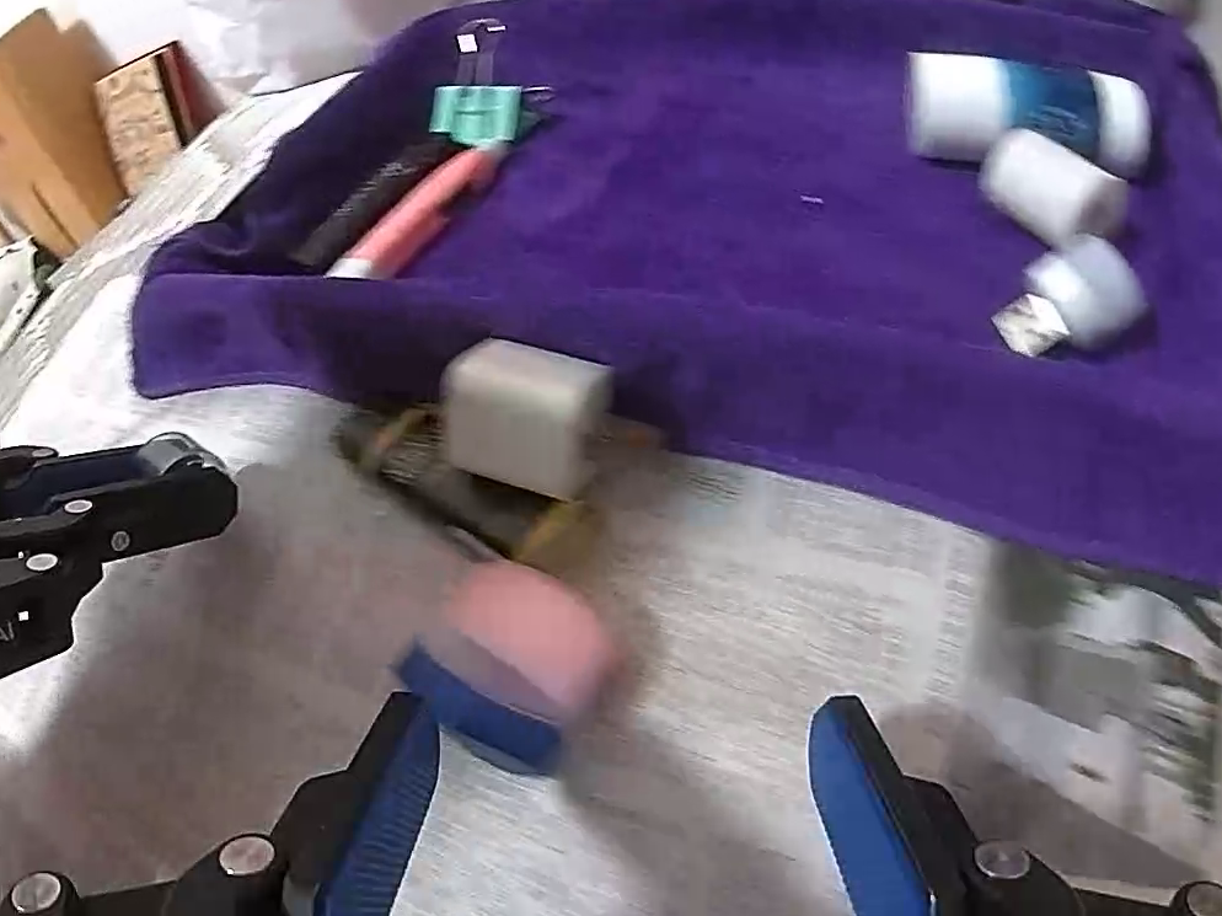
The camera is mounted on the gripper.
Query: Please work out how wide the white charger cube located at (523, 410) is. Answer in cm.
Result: 3.4 centimetres
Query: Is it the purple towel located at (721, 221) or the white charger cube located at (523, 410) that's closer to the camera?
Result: the white charger cube
